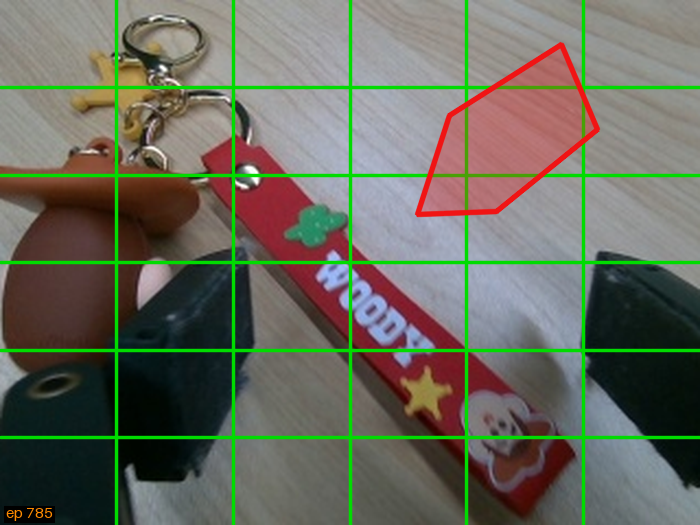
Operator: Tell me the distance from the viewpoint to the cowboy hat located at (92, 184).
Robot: 98 mm
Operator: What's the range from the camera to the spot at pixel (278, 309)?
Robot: 116 mm
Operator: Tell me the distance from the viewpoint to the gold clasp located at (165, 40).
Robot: 149 mm
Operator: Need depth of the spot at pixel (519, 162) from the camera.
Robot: 129 mm
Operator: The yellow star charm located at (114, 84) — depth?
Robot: 140 mm
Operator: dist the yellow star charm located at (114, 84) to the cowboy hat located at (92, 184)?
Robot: 57 mm
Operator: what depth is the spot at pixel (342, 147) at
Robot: 133 mm
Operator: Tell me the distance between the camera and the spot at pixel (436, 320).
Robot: 114 mm
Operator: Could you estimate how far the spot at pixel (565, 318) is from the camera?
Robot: 113 mm
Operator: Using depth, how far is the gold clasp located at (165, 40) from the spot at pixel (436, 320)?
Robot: 118 mm
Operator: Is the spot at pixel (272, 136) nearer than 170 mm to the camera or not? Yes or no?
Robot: yes
